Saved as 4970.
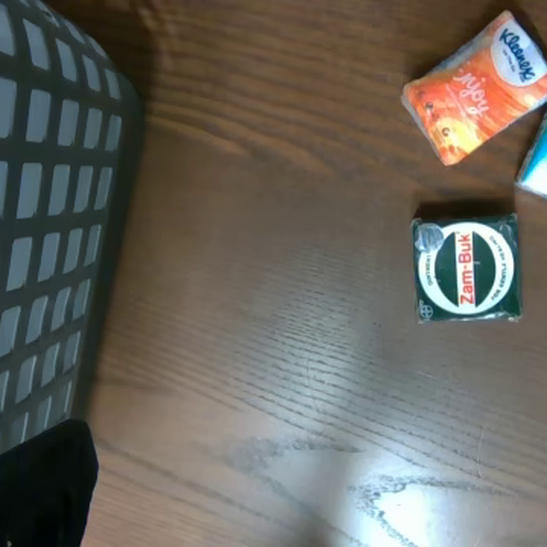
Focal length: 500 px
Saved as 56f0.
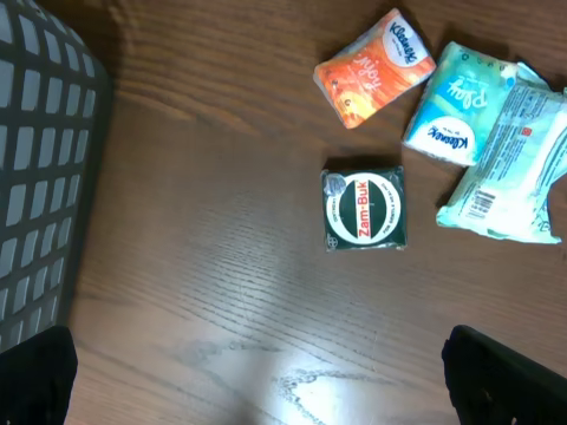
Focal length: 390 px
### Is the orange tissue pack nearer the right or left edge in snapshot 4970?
Right.

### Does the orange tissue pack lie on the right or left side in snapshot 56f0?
Right.

